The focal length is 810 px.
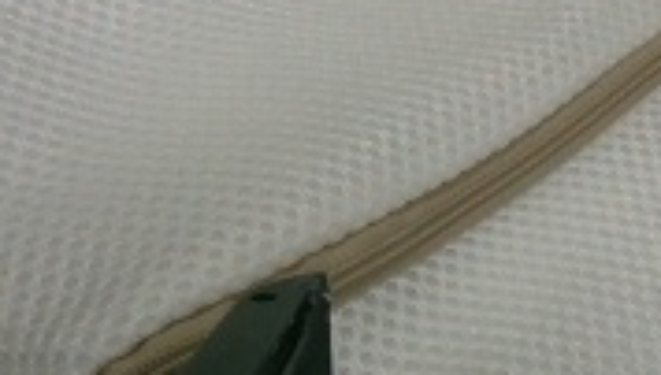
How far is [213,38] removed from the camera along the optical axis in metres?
0.193

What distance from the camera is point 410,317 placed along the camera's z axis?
0.153 meters

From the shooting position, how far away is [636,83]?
188mm

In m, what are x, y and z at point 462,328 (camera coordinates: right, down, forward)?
(0.025, 0.027, 0.151)

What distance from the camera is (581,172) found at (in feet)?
0.571

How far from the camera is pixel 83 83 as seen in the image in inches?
7.24

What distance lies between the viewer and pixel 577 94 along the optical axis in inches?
7.30

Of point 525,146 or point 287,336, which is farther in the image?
point 525,146

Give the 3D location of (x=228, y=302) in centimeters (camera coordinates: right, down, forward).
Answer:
(-1.8, 2.1, 15.2)

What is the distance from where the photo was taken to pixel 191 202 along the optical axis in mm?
166

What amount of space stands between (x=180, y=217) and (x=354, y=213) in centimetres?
3.3

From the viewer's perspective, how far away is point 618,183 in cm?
17.2

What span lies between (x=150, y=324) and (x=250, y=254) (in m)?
0.022

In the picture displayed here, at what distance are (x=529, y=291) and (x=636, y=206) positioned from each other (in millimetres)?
35

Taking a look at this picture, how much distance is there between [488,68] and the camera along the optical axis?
0.621 ft

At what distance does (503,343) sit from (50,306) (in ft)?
0.270

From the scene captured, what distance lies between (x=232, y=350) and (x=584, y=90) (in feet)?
0.429

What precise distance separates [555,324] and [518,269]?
0.046 feet

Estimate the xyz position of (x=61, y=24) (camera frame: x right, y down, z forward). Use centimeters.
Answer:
(-5.7, -3.5, 19.3)

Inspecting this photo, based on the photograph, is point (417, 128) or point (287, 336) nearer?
point (287, 336)
